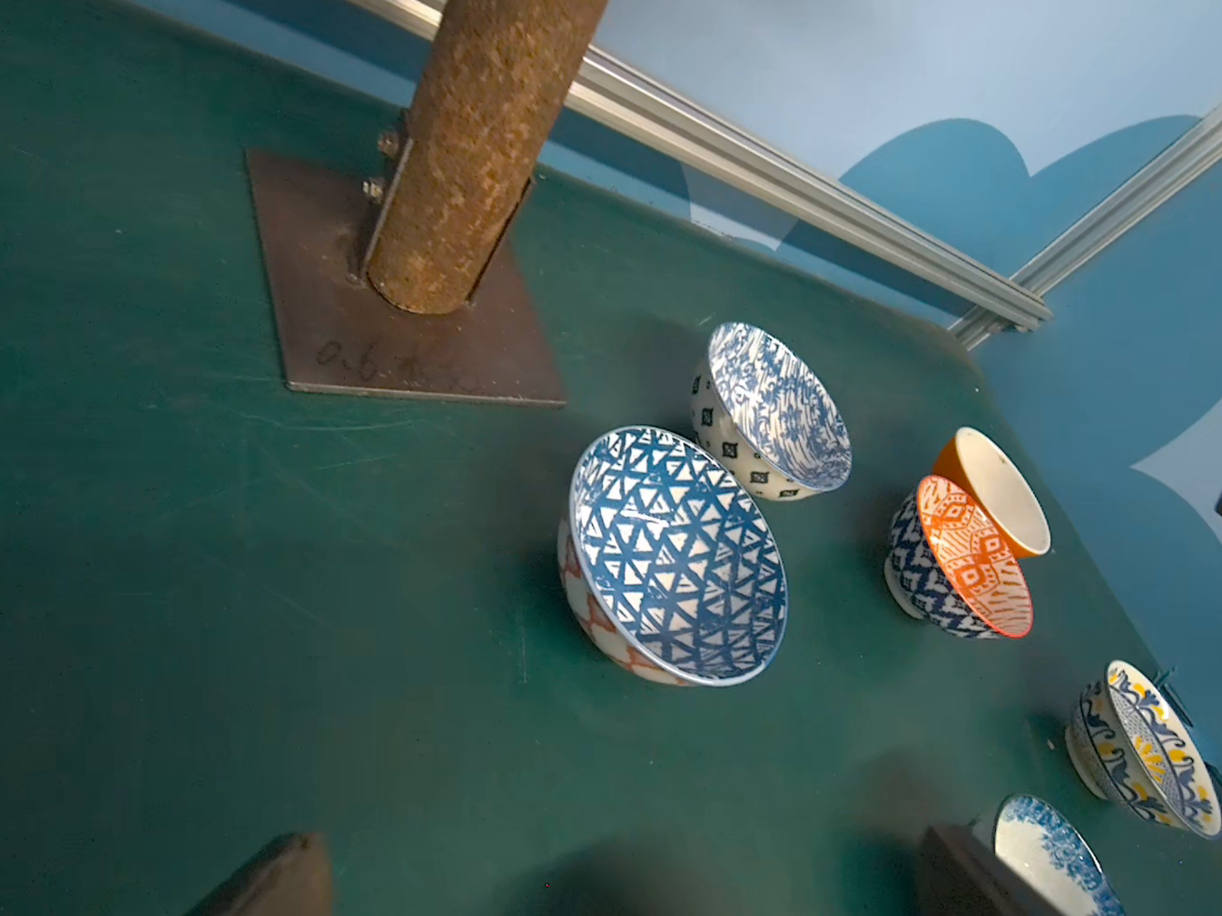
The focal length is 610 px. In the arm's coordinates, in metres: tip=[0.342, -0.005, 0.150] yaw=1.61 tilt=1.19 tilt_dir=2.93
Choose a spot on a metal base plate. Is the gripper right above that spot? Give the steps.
Metal base plate: pixel (356, 345)
Where the gripper would land: (393, 907)
Error right in the image ≈ -0.062 m
Error up in the image ≈ 0.198 m
Image right, in the arm's axes = (cos(yaw), sin(yaw)) = (cos(1.61), sin(1.61)) = (-0.039, 0.999)
Image up, in the arm's axes = (-sin(yaw), cos(yaw)) = (-0.999, -0.039)
Move = error right · image right + error up · image up = -0.062 · (-0.039, 0.999) + 0.198 · (-0.999, -0.039) = (-0.195, -0.070) m
New position = tip + move = (0.342, -0.005) + (-0.195, -0.070) = (0.147, -0.075) m
Length of the move = √((-0.195)² + (-0.070)²) = 0.207 m
Lined up (within 0.02 m)? 0.207 ≥ 0.02, so no
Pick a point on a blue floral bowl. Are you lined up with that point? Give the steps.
Blue floral bowl: pixel (797, 439)
Where the gripper would land: (393, 907)
Error right in the image ≈ 0.203 m
Error up in the image ≈ 0.248 m
Image right, in the arm's axes = (cos(yaw), sin(yaw)) = (cos(1.61), sin(1.61)) = (-0.039, 0.999)
Image up, in the arm's axes = (-sin(yaw), cos(yaw)) = (-0.999, -0.039)
Move = error right · image right + error up · image up = 0.203 · (-0.039, 0.999) + 0.248 · (-0.999, -0.039) = (-0.256, 0.193) m
New position = tip + move = (0.342, -0.005) + (-0.256, 0.193) = (0.086, 0.188) m
Length of the move = √((-0.256)² + 0.193²) = 0.321 m
Lined up (within 0.02 m)? 0.321 ≥ 0.02, so no
